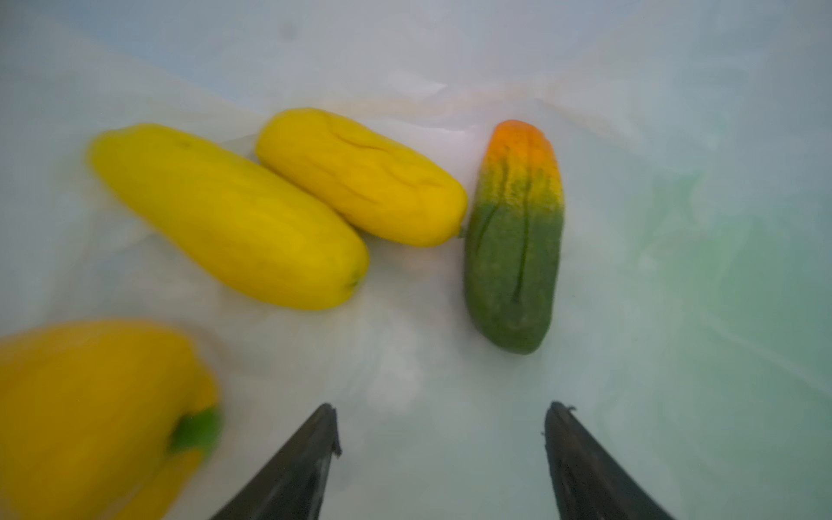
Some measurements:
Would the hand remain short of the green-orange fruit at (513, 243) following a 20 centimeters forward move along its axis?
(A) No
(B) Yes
A
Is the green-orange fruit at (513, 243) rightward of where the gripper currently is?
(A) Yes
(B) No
A
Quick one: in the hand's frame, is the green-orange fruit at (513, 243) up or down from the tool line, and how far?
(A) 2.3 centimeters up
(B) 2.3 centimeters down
A
